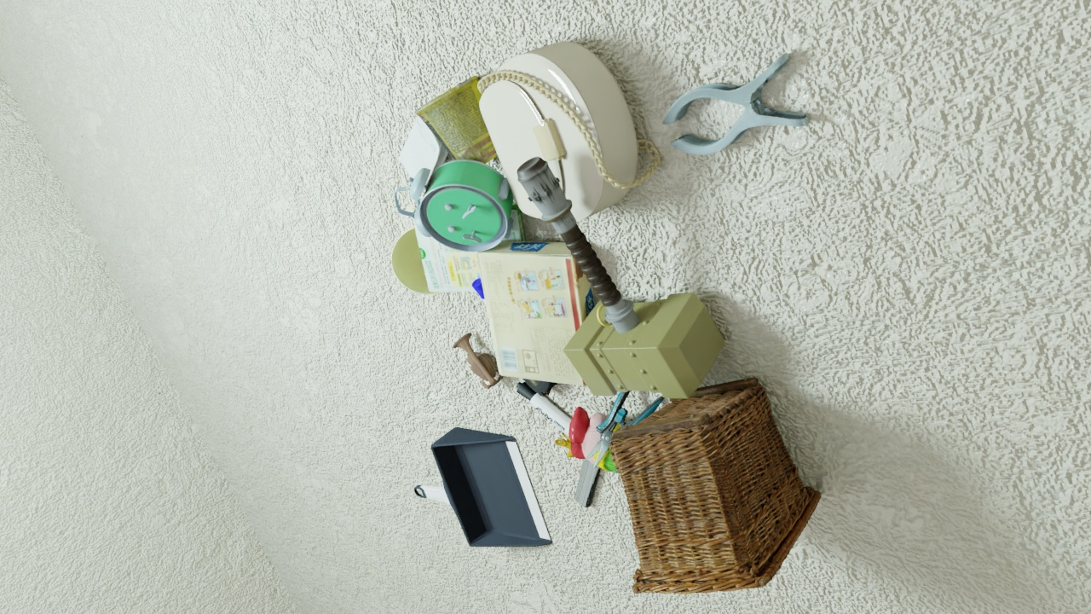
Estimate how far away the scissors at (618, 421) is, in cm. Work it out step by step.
Opposite edges: (660, 396), (610, 471)
True size across the line of sight ~ 13.0 cm
Size in pixels = sqrt((660 - 610)**2 + (471 - 396)**2) = 90 px
Focal length ~ 780 px
Distance from the camera = focal length * true size / size in pixels = 780 * 13.0 / 90 = 112.7 cm
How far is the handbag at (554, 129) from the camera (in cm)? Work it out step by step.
Opposite edges: (526, 52), (591, 215)
True size across the line of sight ~ 21.8 cm
Size in pixels = sqrt((591 - 526)**2 + (215 - 52)**2) = 175 px
Distance from the camera = focal length * true size / size in pixels = 780 * 21.8 / 175 = 97.2 cm
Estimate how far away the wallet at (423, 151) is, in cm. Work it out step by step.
Opposite edges: (413, 122), (446, 160)
True size across the line of sight ~ 7.6 cm
Size in pixels = sqrt((446 - 413)**2 + (160 - 122)**2) = 50 px
Distance from the camera = focal length * true size / size in pixels = 780 * 7.6 / 50 = 118.6 cm
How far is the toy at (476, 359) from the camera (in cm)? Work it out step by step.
Opposite edges: (461, 337), (497, 383)
True size across the line of sight ~ 10.0 cm
Size in pixels = sqrt((497 - 461)**2 + (383 - 337)**2) = 58 px
Distance from the camera = focal length * true size / size in pixels = 780 * 10.0 / 58 = 134.5 cm
